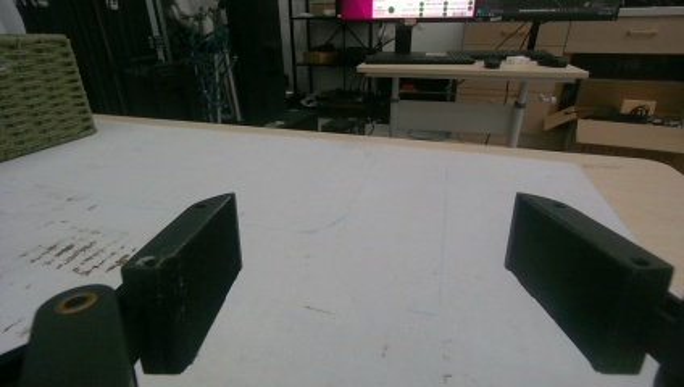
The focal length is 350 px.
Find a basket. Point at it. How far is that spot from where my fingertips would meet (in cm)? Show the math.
Where the fingertips would meet: pixel (369, 213), depth ≈ 11.2 cm
Basket: pixel (45, 116), depth ≈ 40.6 cm
Forward = object depth - fingertip depth = 40.6 - 11.2 = 29.4 cm
Right of the fingertips ≈ -35.4 cm
Down from the fingertips ≈ -9.5 cm
Total distance = √(forward² + right² + down²) = √(29.4² + (-35.4)² + (-9.5)²) = 47.0 cm
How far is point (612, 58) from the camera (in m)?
1.948
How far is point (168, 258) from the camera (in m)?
0.064
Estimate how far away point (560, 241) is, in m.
0.082
